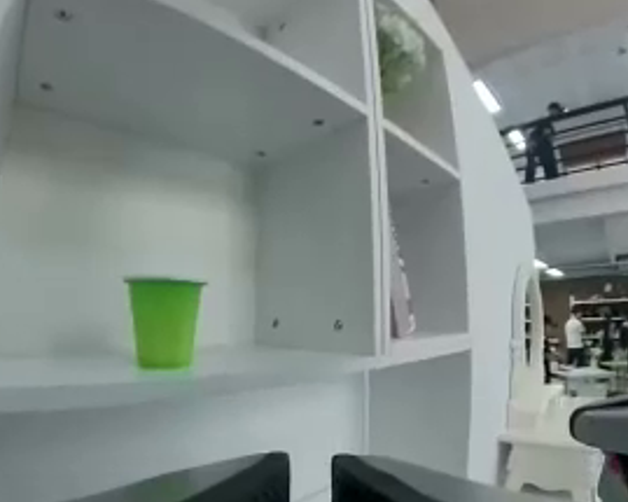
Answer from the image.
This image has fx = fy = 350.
Depth check: which is nearer the camera, the cup at pixel (166, 321) or the point at (468, 272)?
Answer: the cup at pixel (166, 321)
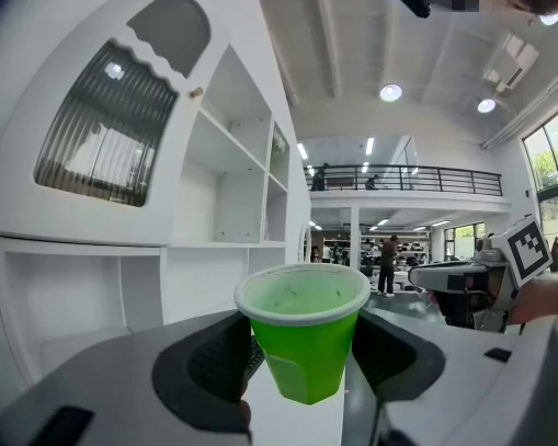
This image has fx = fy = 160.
Depth check: which is nearer the camera, the point at (440, 126) or the cup at pixel (304, 334)?
Answer: the cup at pixel (304, 334)
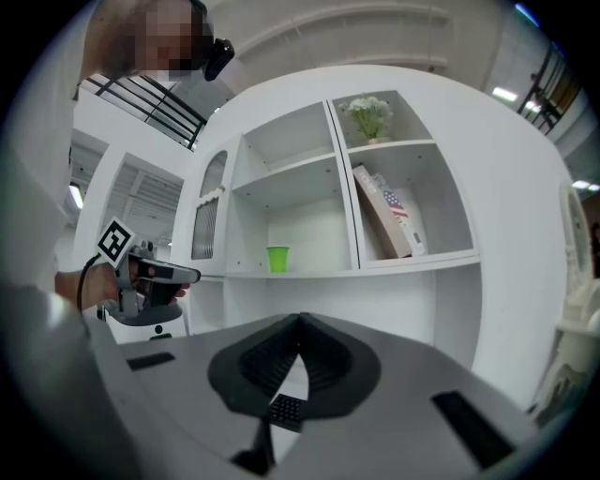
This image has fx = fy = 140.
Depth check: which is nearer the camera, the point at (206, 243) or the cup at pixel (277, 260)?
Answer: the cup at pixel (277, 260)
